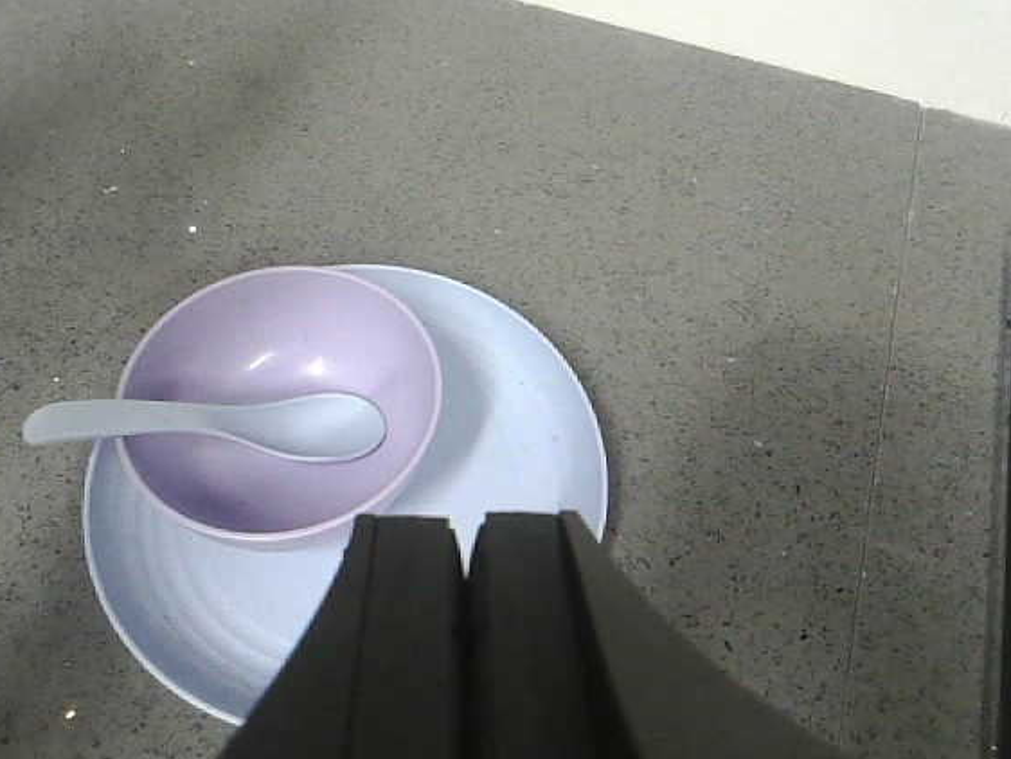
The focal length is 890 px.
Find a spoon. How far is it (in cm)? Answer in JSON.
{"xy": [331, 425], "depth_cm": 40.6}
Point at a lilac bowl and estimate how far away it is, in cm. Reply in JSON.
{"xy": [259, 335], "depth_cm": 41.2}
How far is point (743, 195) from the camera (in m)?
0.527
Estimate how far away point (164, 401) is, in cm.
35.8
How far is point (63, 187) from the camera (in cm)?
50.7
